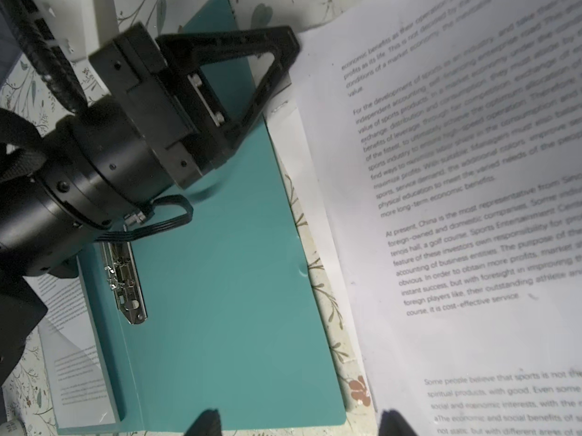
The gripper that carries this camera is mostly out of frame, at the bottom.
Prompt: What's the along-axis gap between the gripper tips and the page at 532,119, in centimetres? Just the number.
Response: 9.3

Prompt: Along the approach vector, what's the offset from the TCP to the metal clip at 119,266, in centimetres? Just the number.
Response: 23.1

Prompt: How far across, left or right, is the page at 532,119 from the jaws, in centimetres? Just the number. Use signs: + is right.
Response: 11.0

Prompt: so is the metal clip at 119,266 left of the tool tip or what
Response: Yes.

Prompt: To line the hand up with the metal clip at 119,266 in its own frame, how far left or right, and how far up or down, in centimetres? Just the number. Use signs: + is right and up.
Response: -18.9, -7.9

